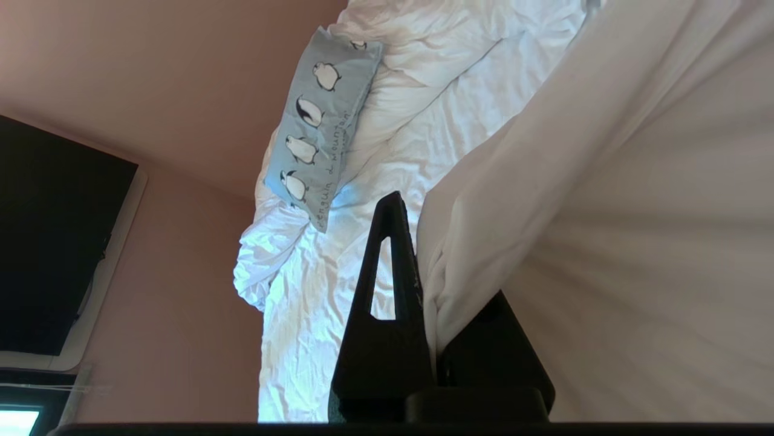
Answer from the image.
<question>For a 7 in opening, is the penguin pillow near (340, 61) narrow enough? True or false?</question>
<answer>false</answer>
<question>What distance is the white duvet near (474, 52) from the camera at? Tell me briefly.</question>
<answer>That's 37.0 in.</answer>
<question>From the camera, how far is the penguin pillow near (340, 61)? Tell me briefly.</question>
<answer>Roughly 42.9 in from the viewpoint.</answer>
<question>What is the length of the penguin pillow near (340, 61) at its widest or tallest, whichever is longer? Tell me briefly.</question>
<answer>Roughly 20.8 in at its longest.</answer>
